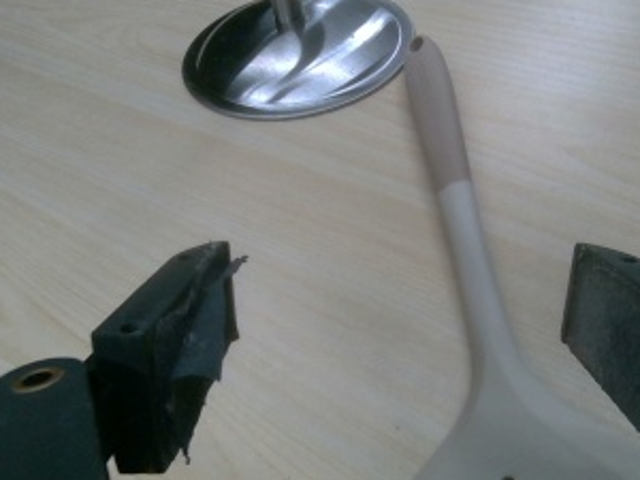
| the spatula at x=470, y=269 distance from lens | 17.5 centimeters |
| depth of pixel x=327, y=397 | 16.1 centimeters |
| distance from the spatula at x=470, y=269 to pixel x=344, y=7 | 20.6 centimeters |
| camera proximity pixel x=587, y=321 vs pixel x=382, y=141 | pixel x=587, y=321 |
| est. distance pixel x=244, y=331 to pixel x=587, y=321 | 12.6 centimeters |
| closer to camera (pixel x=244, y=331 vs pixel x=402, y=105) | pixel x=244, y=331 |
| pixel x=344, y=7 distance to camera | 29.6 centimeters |
